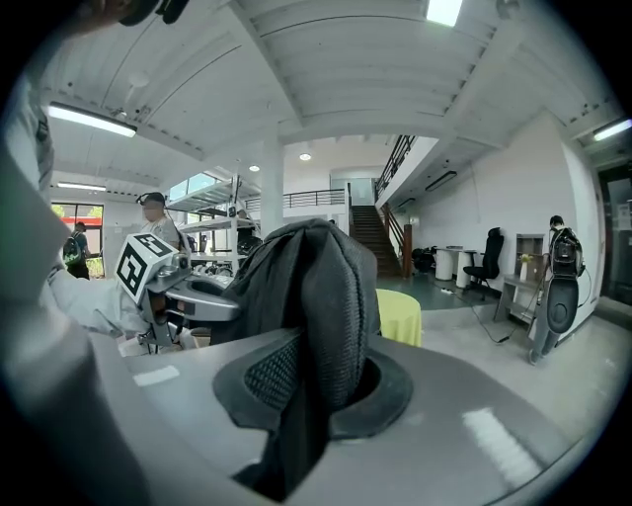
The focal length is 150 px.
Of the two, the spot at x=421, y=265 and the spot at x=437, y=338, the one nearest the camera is the spot at x=437, y=338.
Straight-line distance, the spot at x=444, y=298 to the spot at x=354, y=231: 7.9 feet.
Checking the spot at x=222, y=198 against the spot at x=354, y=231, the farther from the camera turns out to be the spot at x=354, y=231.
